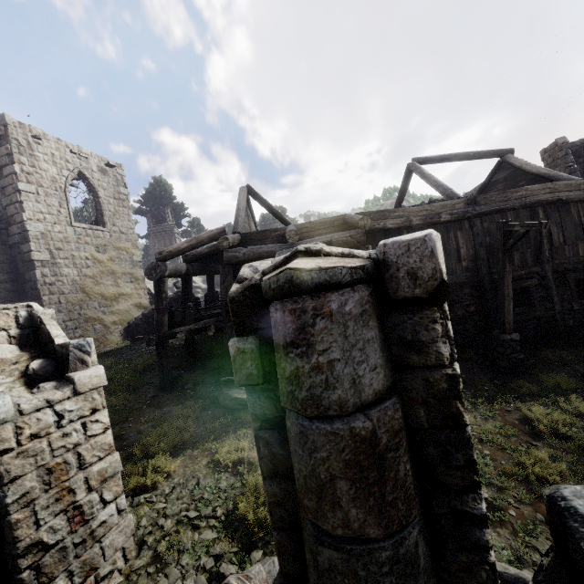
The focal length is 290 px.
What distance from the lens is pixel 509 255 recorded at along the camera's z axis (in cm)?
885

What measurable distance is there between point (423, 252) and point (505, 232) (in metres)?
9.34

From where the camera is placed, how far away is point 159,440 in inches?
270

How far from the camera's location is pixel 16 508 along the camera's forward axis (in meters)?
3.30

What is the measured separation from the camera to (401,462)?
146 cm

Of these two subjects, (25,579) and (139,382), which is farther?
(139,382)

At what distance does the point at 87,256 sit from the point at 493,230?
18.5 metres

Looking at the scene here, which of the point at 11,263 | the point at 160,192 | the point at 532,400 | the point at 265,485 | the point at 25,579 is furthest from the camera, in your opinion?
the point at 160,192

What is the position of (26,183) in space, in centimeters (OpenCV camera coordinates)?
(-1159, -471, 1273)

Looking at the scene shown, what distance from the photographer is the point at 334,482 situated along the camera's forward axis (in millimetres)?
1433

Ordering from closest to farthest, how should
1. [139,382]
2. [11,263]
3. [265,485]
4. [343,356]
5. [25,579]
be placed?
[343,356]
[265,485]
[25,579]
[139,382]
[11,263]

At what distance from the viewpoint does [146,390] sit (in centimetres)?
988

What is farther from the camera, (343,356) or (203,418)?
(203,418)

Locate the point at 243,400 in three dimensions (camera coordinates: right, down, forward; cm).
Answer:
(-131, 291, 786)

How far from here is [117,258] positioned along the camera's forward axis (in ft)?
54.0

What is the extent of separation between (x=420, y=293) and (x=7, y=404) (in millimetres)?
4534

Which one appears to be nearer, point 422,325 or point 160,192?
point 422,325

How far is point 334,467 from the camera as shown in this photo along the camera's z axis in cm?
143

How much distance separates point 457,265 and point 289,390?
11807 millimetres

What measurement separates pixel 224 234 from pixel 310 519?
29.1 feet

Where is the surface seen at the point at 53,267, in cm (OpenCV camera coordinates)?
(-1076, -109, 1316)

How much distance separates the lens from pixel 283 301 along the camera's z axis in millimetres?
1587

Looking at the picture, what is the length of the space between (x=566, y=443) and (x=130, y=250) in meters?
20.0
